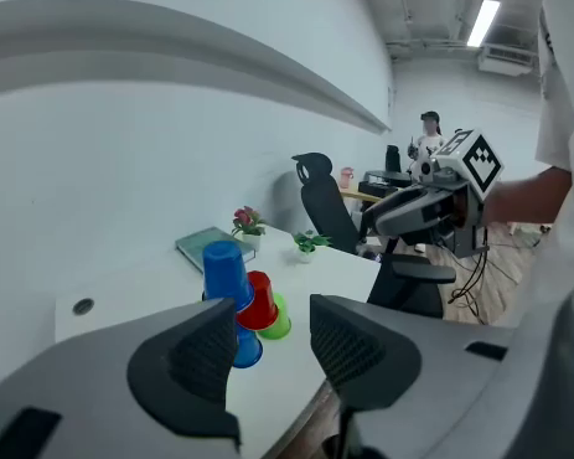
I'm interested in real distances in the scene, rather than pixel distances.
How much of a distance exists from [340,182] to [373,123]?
6.189ft

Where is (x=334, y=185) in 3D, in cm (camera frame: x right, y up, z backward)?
(29.2, 26.7, -111.5)

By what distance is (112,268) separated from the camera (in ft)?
1.459

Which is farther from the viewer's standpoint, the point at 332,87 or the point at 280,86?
the point at 332,87

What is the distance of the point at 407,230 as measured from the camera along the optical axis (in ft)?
0.666

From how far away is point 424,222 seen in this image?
0.640ft

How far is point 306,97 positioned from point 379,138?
2.905 m

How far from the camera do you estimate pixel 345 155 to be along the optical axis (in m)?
1.792

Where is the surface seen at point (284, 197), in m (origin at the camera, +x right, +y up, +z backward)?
(-0.014, 0.189, -1.104)

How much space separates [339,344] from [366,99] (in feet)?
7.232

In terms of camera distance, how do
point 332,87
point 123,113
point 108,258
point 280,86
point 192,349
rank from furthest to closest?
point 332,87, point 280,86, point 108,258, point 123,113, point 192,349

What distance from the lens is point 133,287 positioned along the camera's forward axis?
42.7cm

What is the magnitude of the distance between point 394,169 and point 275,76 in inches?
159.00

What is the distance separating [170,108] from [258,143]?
43.1cm

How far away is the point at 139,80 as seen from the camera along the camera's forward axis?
13.38 inches

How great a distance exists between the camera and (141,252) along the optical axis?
0.518 m

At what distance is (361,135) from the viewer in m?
2.156

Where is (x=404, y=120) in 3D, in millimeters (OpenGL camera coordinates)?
(2770, 2420, -3526)

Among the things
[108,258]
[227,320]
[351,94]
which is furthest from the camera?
[351,94]

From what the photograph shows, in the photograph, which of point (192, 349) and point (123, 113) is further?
point (123, 113)

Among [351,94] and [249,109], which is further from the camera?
[351,94]

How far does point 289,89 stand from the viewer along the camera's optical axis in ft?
2.852

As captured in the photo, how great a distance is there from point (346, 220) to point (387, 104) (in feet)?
10.355
